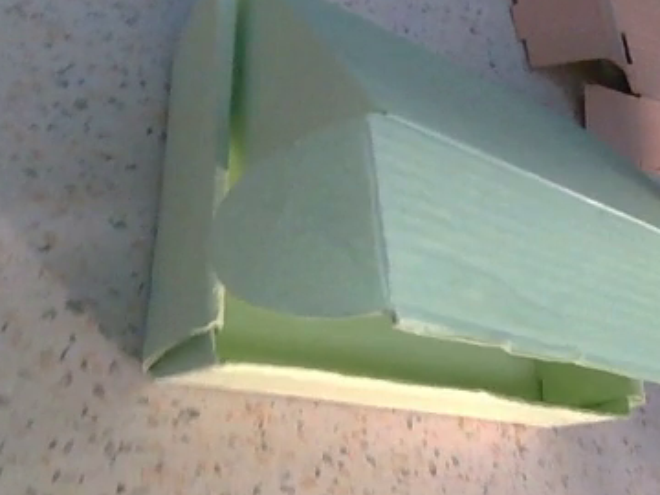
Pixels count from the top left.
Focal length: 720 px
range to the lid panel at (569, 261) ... 0.125 meters.
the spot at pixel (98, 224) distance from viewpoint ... 0.195 meters.
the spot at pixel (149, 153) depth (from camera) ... 0.211 meters.
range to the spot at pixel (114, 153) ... 0.206 meters.
